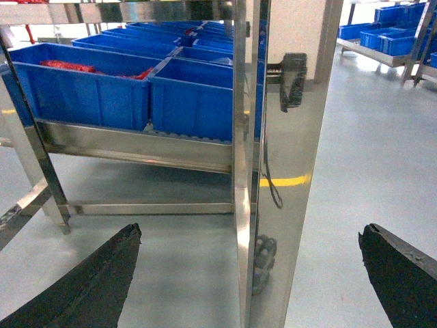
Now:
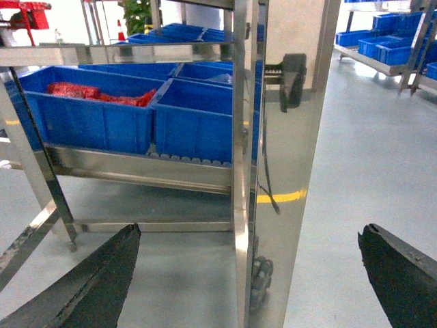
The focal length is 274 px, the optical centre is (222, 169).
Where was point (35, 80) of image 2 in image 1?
[26, 55]
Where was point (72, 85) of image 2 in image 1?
[66, 63]
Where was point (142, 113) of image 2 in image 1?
[138, 86]
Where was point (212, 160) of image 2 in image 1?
[212, 138]
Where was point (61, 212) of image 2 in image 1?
[53, 193]
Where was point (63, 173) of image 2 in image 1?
[56, 151]
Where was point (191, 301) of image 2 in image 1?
[189, 283]
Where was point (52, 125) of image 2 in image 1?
[43, 99]
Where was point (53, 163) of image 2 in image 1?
[45, 140]
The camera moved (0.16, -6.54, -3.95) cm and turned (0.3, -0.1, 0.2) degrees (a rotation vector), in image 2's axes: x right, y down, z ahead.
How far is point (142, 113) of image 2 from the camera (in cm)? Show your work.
In image 1: (138, 86)
Lens distortion: small
Corrected for the turn = (138, 86) rotated by (-0.3, 0.1, -0.2) degrees = (138, 88)
Parallax in y = 88 - 113 = -25 px
Pixels from centre = 88 - 169 = -81 px
Depth = (focal length * move down - pixels from centre * move ahead) / parallax = (274 * (-6.54) - (-81) * (-3.95)) / (-25) = (-1791.96 - 319.95) / (-25) = -2111.91 / (-25) = 84.5 cm
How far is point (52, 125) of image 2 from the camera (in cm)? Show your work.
In image 1: (43, 99)
Lens distortion: small
Corrected for the turn = (43, 99) rotated by (-0.3, 0.1, -0.2) degrees = (44, 101)
Parallax in y = 101 - 125 = -24 px
Pixels from centre = 101 - 169 = -68 px
Depth = (focal length * move down - pixels from centre * move ahead) / parallax = (274 * (-6.54) - (-68) * (-3.95)) / (-24) = (-1791.96 - 268.6) / (-24) = -2060.56 / (-24) = 85.9 cm
